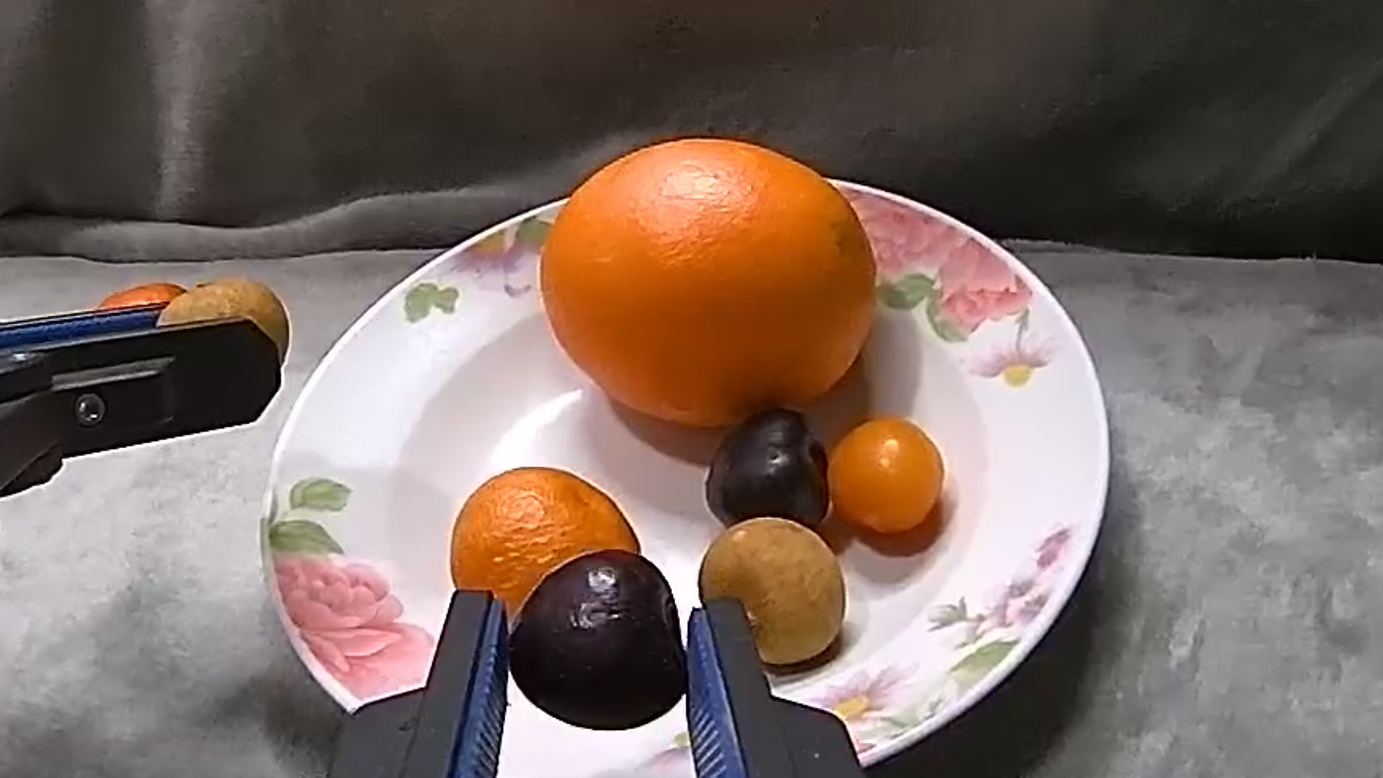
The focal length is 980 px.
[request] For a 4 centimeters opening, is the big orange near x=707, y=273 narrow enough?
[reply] no
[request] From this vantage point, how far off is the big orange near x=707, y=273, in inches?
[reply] Roughly 7.6 inches from the viewpoint.
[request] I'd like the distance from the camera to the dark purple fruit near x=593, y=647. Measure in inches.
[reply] It's roughly 4.5 inches from the lens.
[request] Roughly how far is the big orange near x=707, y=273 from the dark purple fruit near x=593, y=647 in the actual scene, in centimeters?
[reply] Close to 9.8 centimeters.
